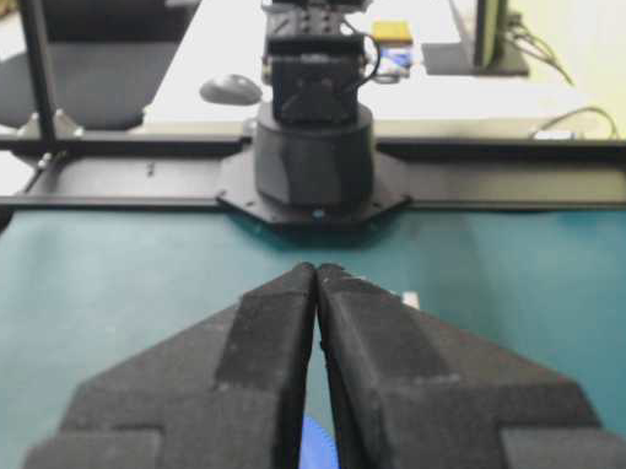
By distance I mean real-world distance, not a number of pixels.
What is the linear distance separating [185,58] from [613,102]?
735 millimetres

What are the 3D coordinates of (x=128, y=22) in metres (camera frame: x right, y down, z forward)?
(-0.522, -0.598, 2.279)

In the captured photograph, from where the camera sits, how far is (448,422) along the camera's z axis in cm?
8.4

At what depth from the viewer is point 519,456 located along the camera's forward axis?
0.08 meters

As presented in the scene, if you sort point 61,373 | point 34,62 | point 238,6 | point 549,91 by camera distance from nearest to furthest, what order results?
point 61,373 → point 34,62 → point 549,91 → point 238,6

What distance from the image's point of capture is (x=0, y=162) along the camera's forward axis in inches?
38.88

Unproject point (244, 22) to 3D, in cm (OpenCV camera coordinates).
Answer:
(-13.6, -42.4, 161.6)

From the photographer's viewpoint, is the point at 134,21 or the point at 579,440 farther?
the point at 134,21

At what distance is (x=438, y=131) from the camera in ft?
3.42

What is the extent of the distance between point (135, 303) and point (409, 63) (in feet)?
2.62

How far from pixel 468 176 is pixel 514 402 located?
81.2cm

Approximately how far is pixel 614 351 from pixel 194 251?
1.229 feet

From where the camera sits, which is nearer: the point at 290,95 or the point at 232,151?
the point at 290,95

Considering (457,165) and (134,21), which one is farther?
(134,21)

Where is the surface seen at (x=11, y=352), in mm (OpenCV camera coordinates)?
(-231, 91, 609)

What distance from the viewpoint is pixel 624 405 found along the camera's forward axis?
21.45 inches

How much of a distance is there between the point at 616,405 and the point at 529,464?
0.51 metres

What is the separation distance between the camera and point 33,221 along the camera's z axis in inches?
31.65

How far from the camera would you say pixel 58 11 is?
7.356ft

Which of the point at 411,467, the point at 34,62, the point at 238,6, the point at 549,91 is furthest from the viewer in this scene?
the point at 238,6

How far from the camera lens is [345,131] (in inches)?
29.09

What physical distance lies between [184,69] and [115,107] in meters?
0.69

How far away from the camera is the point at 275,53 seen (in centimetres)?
71.5
